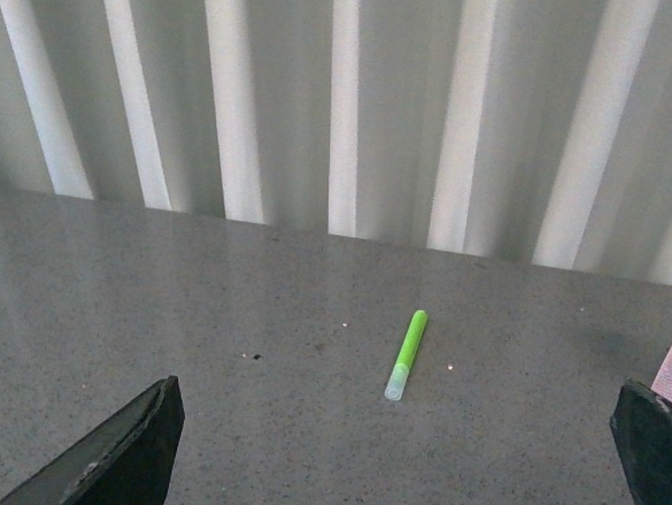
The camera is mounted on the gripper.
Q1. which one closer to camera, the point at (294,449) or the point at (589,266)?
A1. The point at (294,449).

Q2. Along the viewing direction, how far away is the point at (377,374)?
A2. 503 millimetres.

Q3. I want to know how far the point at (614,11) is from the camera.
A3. 556 millimetres.

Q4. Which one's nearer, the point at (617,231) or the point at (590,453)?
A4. The point at (590,453).

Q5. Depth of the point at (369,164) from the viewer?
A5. 696 millimetres.

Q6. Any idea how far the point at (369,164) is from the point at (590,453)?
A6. 422 millimetres.

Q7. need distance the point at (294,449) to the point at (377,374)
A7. 117 millimetres.

